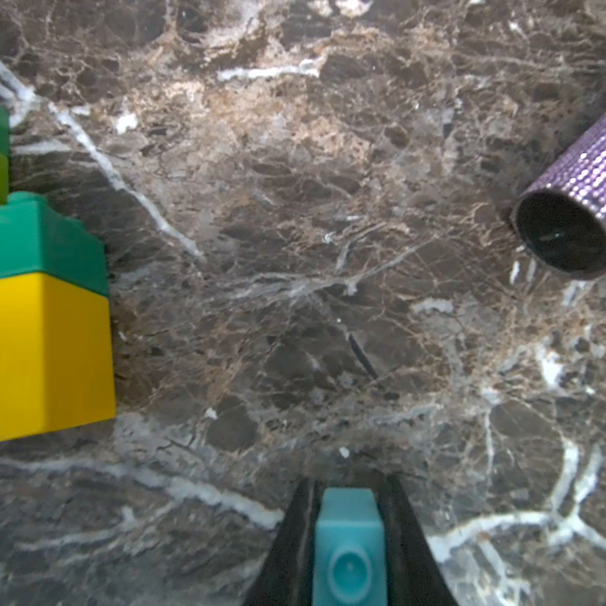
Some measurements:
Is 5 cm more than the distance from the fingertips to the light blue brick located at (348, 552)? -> Yes
